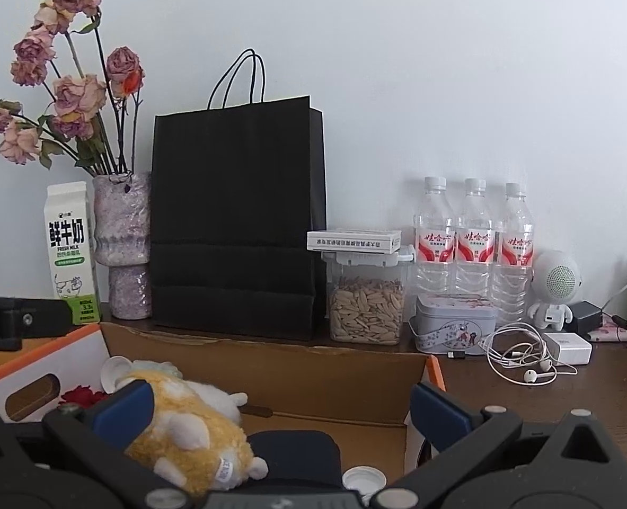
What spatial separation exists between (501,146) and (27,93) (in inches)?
39.49

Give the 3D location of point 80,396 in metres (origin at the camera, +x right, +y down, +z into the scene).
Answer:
(-0.190, 0.114, 0.267)

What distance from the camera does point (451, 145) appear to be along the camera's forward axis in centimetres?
56.7

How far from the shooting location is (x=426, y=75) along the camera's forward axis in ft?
1.833

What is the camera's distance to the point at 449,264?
0.542 m

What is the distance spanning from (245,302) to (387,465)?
0.330 meters

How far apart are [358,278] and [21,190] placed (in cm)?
80.7

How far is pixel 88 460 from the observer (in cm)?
5.8

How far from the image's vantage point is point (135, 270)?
58.7cm

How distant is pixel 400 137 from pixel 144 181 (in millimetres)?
398

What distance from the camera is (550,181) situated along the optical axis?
0.542 metres

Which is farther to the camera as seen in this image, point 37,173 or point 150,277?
point 37,173

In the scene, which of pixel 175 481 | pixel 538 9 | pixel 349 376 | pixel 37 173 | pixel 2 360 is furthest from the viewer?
pixel 37 173

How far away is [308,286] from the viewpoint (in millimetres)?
517

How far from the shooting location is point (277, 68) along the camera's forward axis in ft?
1.972

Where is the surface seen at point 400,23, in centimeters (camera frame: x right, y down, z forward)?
(14.7, -37.8, 55.2)

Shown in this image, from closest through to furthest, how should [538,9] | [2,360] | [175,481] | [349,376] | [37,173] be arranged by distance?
[175,481], [349,376], [2,360], [538,9], [37,173]

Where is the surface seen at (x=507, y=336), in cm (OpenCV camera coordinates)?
(27.6, 10.9, 50.1)

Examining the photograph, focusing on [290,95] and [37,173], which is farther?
[37,173]

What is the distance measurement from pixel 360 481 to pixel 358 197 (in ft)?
1.473

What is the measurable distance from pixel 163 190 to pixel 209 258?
0.125 meters

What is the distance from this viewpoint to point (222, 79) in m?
0.612

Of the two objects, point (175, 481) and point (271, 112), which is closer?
point (175, 481)
